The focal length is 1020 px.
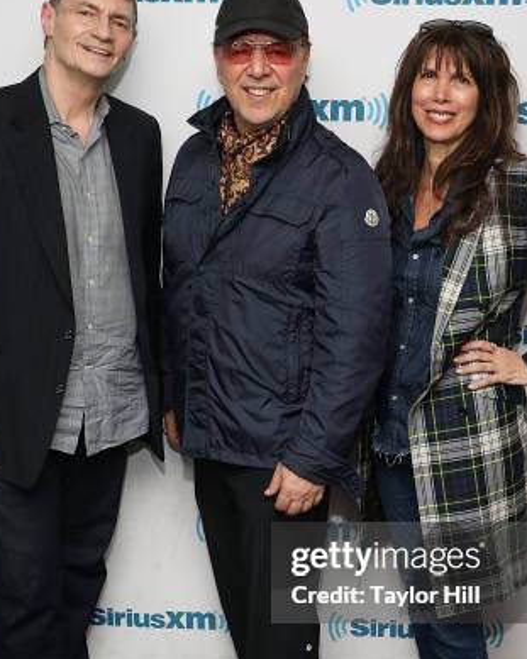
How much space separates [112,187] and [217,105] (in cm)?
29

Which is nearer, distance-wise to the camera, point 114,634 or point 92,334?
point 92,334

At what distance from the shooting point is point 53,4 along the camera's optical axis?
2219mm

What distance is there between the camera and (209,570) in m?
2.68

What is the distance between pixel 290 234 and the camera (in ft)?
6.59

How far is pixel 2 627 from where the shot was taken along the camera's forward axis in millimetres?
2299

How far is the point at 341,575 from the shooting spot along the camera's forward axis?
2661mm

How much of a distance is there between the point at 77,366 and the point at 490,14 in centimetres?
123

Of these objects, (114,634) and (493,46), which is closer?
(493,46)

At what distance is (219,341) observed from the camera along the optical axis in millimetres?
2079

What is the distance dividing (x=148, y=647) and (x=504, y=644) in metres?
0.97

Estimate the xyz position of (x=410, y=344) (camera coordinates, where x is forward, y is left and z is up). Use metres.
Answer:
(2.11, -0.31, -0.03)

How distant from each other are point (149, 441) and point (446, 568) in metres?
0.74

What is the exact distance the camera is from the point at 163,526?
2671mm

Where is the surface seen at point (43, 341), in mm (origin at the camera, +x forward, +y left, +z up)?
(2148, 462, -26)

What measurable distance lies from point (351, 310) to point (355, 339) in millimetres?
56

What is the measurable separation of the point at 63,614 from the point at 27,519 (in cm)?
39

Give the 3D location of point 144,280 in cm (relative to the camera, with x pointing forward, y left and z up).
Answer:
(230, 27, 11)

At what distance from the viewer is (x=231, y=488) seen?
2.17 m

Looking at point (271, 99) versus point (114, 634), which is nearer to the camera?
point (271, 99)

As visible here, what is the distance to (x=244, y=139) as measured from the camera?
83.3 inches
